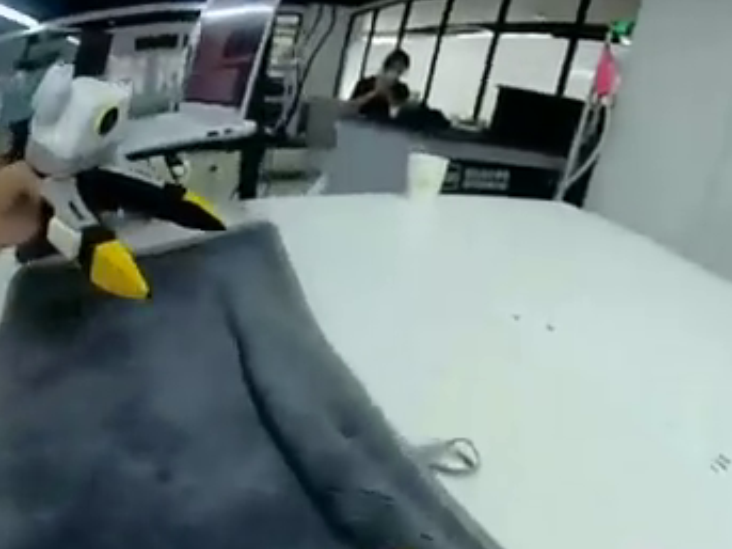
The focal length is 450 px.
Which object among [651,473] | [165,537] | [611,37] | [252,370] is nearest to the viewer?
[165,537]

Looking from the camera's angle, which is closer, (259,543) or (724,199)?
(259,543)

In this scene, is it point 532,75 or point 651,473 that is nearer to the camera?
point 651,473

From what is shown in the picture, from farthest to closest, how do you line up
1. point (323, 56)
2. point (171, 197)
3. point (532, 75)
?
point (323, 56), point (532, 75), point (171, 197)

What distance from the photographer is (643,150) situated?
7.343 feet

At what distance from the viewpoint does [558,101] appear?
3061 mm

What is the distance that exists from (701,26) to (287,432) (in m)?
2.928

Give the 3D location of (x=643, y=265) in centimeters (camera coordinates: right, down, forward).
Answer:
(45.7, -2.8, 65.8)

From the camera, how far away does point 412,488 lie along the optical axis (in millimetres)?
215

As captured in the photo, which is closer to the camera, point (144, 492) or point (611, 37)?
point (144, 492)

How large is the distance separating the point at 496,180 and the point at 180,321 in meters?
2.308

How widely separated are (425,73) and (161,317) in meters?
5.309

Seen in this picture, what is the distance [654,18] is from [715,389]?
9.160ft

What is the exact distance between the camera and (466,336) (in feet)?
1.230

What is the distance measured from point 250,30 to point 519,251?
509 millimetres

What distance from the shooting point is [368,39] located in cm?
605.8

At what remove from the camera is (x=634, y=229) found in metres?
2.348

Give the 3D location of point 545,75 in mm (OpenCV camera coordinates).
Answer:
(1450, -1846, 3576)

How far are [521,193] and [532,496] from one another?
251.5 cm

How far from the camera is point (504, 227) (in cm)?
73.3

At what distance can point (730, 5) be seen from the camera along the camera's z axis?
1651 millimetres

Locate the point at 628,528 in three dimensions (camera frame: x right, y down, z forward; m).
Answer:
(0.137, 0.137, 0.187)

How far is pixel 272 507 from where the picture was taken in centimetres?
20.1
